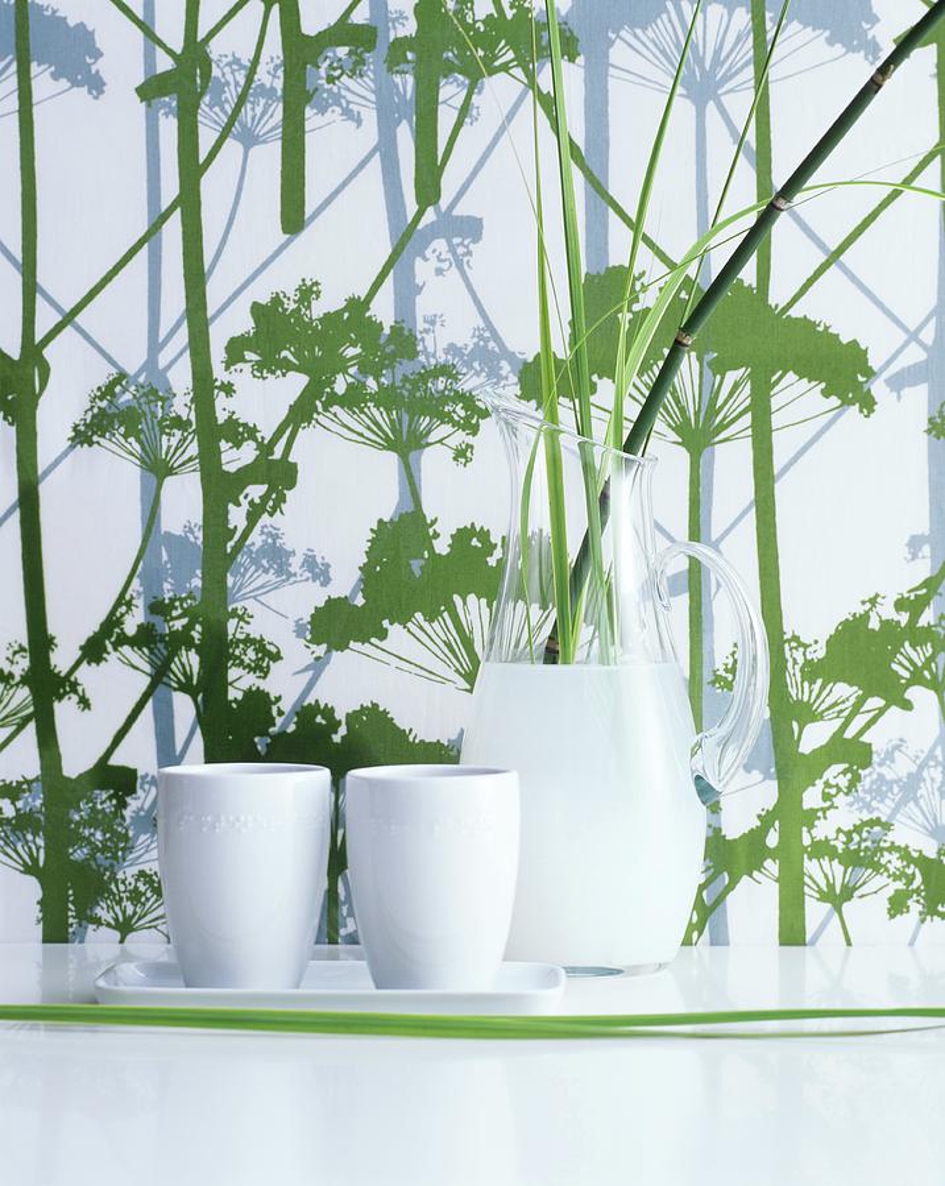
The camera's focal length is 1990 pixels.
How much length does the white rectangular tray have?
7.9in.

So which is larger, the glass pitcher or else the pitcher handle?
The glass pitcher.

Longest visible extent of the curved glass rim?
3.6in.

3in of clearance, enough for the glass pitcher?
No.

Tell me how far into the scene the curved glass rim sits, measured from the camera.
36.7in.

